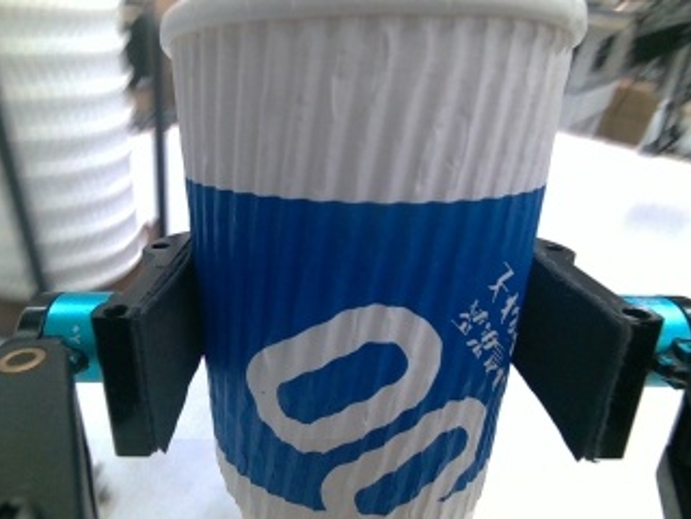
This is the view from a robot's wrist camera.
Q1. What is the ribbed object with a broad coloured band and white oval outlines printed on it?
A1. It is a paper cup.

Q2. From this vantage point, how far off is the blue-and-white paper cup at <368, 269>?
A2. 0.061m.

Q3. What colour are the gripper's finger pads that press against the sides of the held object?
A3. The finger pads are black.

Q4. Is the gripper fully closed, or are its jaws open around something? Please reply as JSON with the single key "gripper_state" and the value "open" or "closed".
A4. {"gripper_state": "open"}

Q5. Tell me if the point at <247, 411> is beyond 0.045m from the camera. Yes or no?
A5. Yes.

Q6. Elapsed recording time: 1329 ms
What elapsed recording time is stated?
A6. 1329 ms

